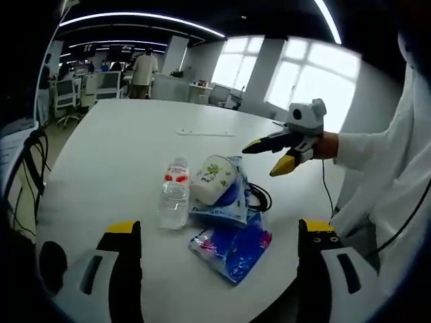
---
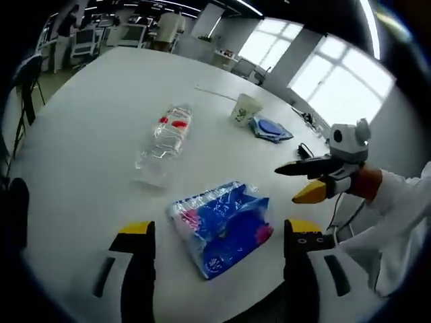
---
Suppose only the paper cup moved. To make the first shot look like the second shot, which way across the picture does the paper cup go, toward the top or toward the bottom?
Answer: Toward the top
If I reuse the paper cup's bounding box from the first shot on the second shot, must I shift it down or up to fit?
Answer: Up
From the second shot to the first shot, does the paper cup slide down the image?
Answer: Yes
